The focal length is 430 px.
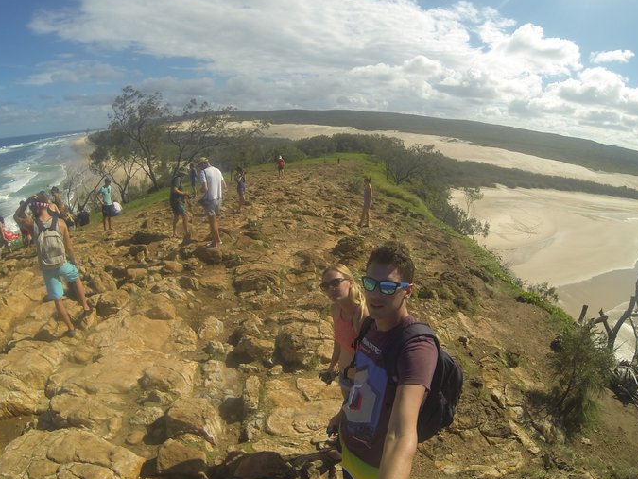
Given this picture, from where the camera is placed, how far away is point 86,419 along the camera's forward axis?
463 cm

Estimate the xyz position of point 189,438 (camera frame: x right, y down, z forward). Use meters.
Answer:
(-1.35, 2.07, 4.51)

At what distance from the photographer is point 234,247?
10.4m

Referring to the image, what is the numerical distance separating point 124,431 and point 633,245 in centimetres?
4228

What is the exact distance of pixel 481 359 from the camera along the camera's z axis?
865 centimetres

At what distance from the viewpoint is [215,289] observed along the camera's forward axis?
8.27 metres

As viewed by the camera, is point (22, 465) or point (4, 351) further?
point (4, 351)

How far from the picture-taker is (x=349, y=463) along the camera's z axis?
2840 millimetres

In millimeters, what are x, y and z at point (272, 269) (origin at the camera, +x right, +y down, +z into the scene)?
(-976, 630, 9013)

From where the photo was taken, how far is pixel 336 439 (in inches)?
166

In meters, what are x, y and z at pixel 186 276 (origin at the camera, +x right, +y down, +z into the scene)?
(-2.57, 0.71, 8.32)

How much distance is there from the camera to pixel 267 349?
20.9ft

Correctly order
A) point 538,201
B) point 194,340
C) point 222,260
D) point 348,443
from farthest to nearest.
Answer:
point 538,201 → point 222,260 → point 194,340 → point 348,443

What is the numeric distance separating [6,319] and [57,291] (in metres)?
1.19

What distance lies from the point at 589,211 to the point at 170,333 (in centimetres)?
5777

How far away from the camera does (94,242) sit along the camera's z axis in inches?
423

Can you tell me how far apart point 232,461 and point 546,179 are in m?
85.2

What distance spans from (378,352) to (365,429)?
1.68ft

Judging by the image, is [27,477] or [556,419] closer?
[27,477]

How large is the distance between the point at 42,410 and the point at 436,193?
35.1 m

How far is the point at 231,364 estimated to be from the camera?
625 centimetres

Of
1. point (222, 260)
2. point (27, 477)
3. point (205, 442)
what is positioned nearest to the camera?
point (27, 477)

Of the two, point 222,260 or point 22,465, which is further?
point 222,260
